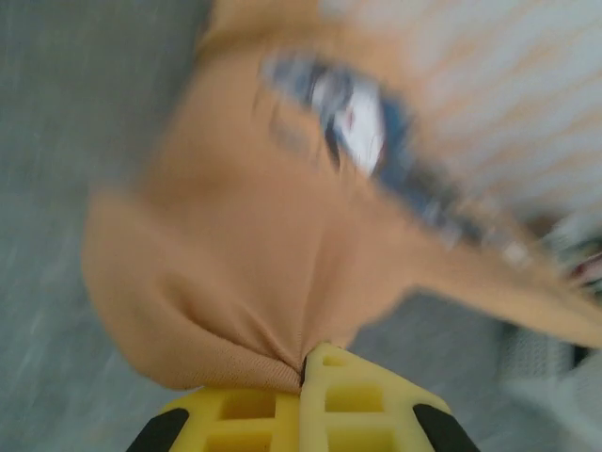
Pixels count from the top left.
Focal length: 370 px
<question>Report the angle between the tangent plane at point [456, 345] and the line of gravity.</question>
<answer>Around 90 degrees.</answer>
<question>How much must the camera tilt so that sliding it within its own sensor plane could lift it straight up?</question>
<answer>Around 55 degrees.</answer>
